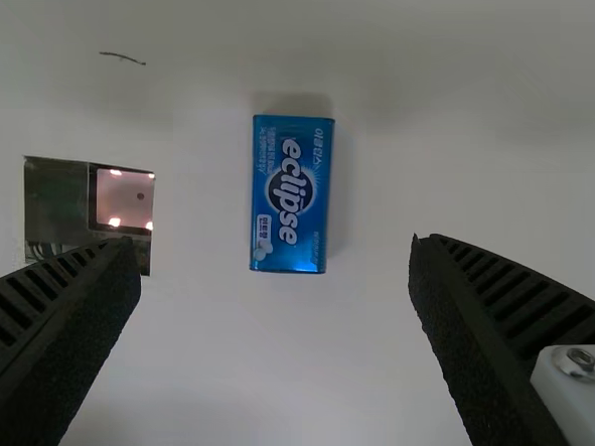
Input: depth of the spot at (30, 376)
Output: ~0.065 m
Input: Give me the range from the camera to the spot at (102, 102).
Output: ~0.207 m
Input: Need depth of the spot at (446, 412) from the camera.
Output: ~0.239 m
